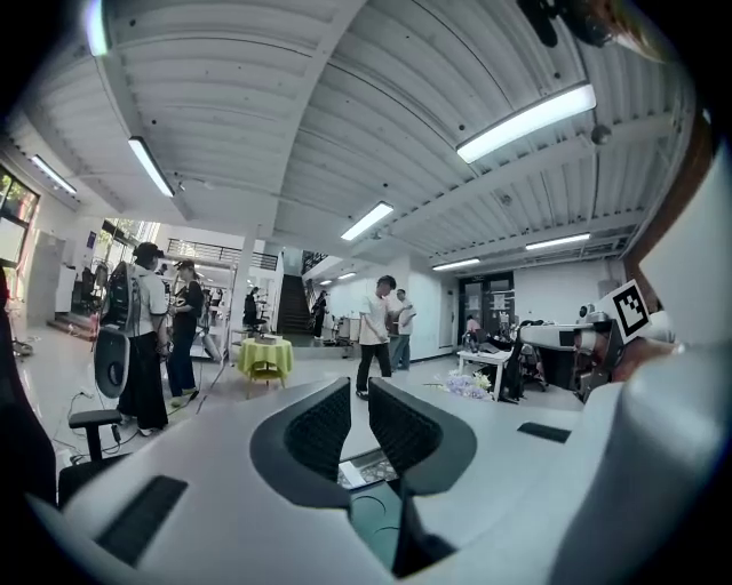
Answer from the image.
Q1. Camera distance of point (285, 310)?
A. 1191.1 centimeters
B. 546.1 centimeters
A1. B

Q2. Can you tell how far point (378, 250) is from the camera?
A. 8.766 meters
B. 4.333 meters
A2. B

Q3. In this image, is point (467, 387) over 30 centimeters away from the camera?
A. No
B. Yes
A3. B

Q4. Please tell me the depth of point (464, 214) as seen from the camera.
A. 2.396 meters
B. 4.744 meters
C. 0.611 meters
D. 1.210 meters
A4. A

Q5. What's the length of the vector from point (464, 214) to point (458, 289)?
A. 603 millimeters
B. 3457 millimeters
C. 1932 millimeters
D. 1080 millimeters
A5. B

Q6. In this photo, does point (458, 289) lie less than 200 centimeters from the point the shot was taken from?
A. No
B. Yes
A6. A

